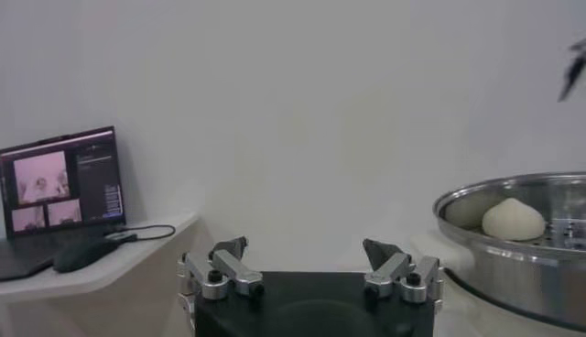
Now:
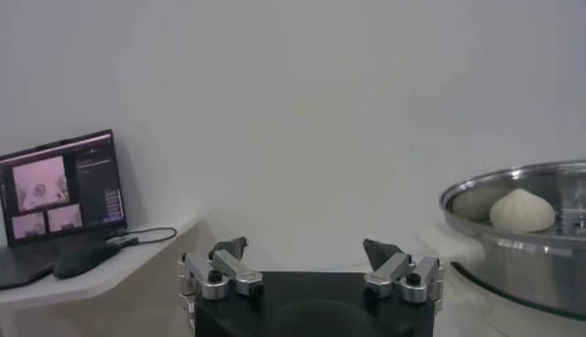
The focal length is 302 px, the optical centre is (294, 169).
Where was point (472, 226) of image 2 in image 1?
[464, 234]
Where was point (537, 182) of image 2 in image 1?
[528, 192]
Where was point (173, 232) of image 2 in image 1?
[172, 229]
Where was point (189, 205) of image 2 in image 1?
[188, 203]
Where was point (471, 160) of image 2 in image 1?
[467, 168]
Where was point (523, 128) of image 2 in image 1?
[518, 138]
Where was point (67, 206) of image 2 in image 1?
[67, 201]
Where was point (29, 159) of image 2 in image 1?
[30, 153]
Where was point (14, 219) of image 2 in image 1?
[13, 212]
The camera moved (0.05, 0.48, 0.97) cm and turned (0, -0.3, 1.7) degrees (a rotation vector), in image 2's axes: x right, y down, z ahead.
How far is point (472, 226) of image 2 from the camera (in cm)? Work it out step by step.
In image 1: (464, 234)
Lens distortion: small
Corrected for the turn = (464, 234) rotated by (0, 0.3, -1.7) degrees = (468, 229)
Disparity in x = 468 − 472 = -4 px, too small to triangulate
Depth ≈ 31.6 cm
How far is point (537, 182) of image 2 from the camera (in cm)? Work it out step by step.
In image 1: (528, 192)
Lens distortion: small
Corrected for the turn = (528, 192) rotated by (0, 0.3, -1.7) degrees = (531, 185)
Disparity in x = 531 − 537 = -6 px, too small to triangulate
Depth ≈ 46.0 cm
